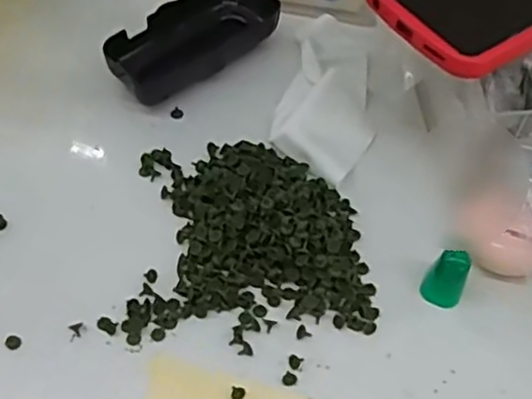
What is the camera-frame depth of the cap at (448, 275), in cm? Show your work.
Edge pixels: (459, 250), (437, 307)
Physical size parallel to the image plane ≈ 3.0 cm
Apparent size = sqrt((459 - 437)^2 + (307 - 250)^2) = 61 px
Focal length ≈ 670 px
Depth = focal length * physical size / apparent size = 670 * 3.0 / 61 = 33.0 cm
